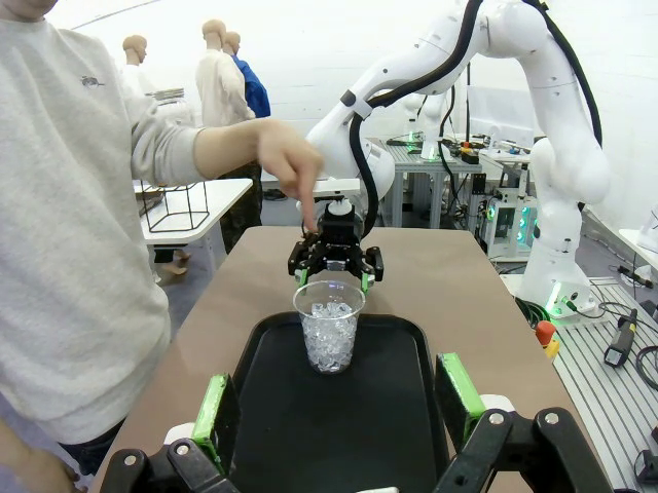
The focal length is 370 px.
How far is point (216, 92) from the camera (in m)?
1.995
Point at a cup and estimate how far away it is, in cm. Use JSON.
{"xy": [329, 327], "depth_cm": 44.9}
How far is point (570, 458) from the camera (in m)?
0.072
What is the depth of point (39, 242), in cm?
30.1
